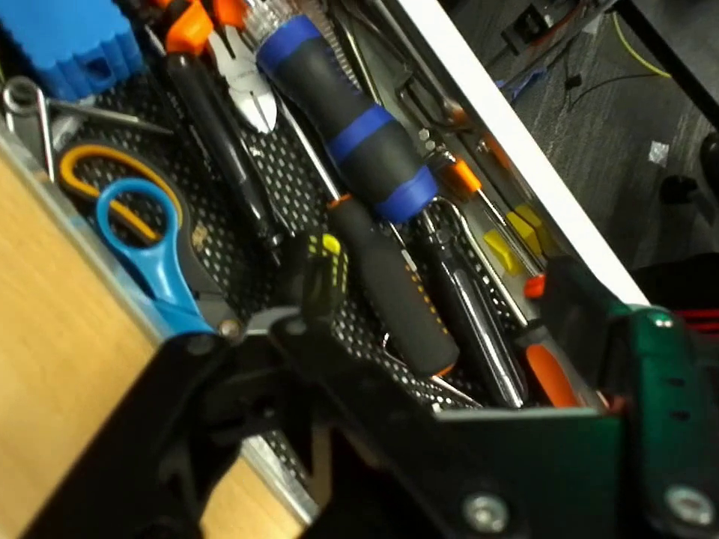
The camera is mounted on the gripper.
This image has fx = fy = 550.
What's the 3D distance the chunky black handle seen at (352, 120) to the spot at (526, 269)? A rough figure will do. 16cm
In this image, is the spot at (374, 132) over 80cm away from the camera? (yes/no) no
What's the depth of the dark grey handle seen at (400, 296) in this frame? A rough figure will do. 36cm
What is the depth value of the spot at (526, 269)? A rough figure will do. 38cm
What depth does the camera see the chunky black handle seen at (352, 120) at? A rough figure will do. 34cm
Can you tell how far the spot at (594, 249) is from the camera? A rough figure will do. 34cm
how far away is the spot at (445, 175) from the camera in this shot
A rough figure will do. 36cm
